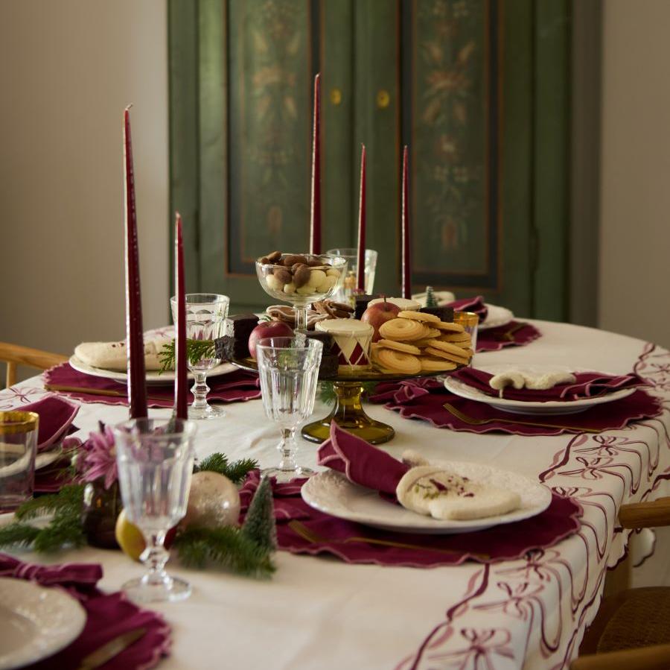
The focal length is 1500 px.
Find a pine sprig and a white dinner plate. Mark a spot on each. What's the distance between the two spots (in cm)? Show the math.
Pine sprig: pixel (223, 551), depth ≈ 146.4 cm
White dinner plate: pixel (409, 521), depth ≈ 151.8 cm
Difference across the image ≈ 18.5 cm
Depth difference = 151.8 − 146.4 = 5.4 cm
Straight-line distance = √(difference across the image² + depth difference²) = √(18.5² + 5.4²) = 19.3 cm
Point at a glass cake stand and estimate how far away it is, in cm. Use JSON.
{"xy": [351, 403], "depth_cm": 197.3}
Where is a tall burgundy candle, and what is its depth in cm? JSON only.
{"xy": [132, 289], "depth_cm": 147.3}
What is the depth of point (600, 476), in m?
1.762
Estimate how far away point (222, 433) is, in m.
1.974
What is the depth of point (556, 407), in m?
2.032
